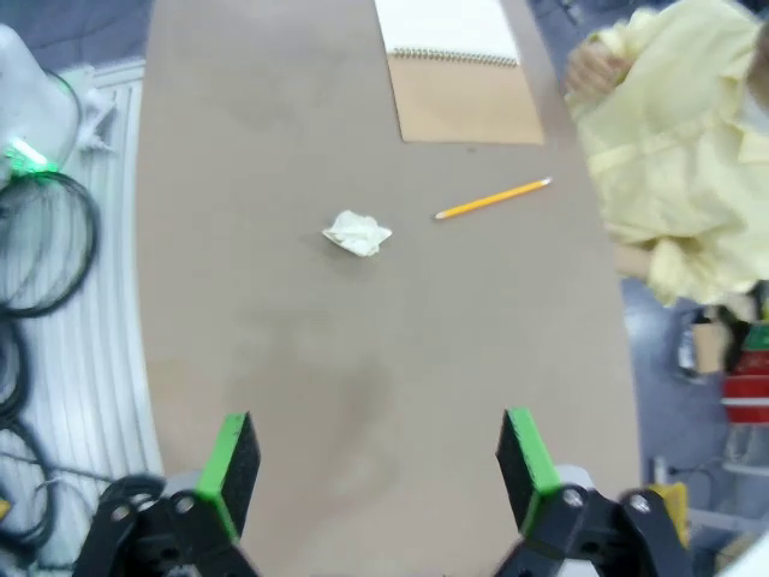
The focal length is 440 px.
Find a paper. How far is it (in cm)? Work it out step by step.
Location: (356, 233)
Endpoints: (336, 218), (379, 247)
Apparent span = sqrt((379 - 336)^2 + (247 - 218)^2) = 52 px
Actual span ≈ 5.6 cm
Distance from the camera = focal length * actual span / apparent span = 440 * 5.6 / 52 = 47.4 cm
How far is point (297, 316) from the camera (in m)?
0.447
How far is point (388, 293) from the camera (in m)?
0.473
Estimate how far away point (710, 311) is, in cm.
176.5
